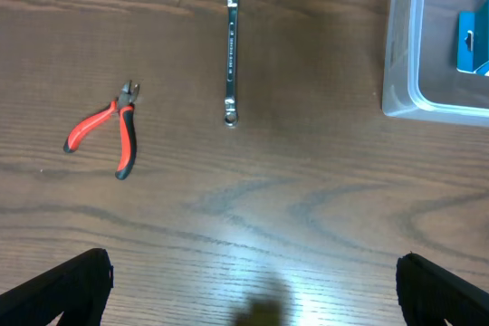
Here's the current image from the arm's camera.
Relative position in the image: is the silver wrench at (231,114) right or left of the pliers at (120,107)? right
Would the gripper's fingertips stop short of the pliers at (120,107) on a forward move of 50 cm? nope
